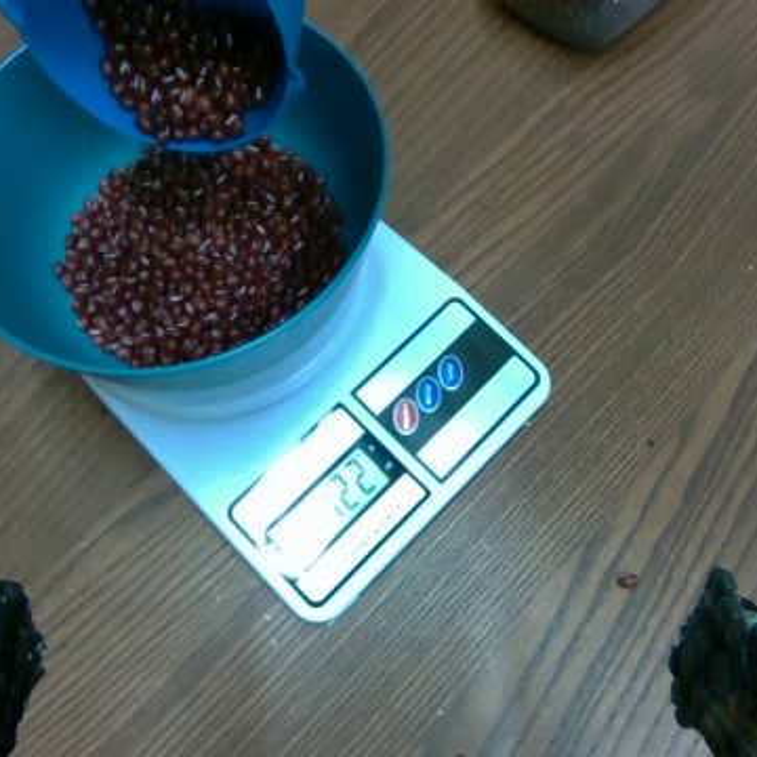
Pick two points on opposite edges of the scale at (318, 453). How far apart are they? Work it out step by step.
Real size ≈ 15.2 cm
Edge pixels: (199, 509), (449, 278)
Apparent size = √((449 − 199)² + (509 − 278)²) = 340 px
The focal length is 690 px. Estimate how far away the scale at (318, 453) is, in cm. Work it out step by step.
Depth = focal length × real size / apparent size = 690 × 15.2 / 340 = 30.8 cm
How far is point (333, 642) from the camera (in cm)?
28.3
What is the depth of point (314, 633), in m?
0.284
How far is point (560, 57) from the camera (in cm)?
39.2
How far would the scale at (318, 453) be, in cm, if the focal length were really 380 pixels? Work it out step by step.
Depth = focal length × real size / apparent size = 380 × 15.2 / 340 = 17.0 cm
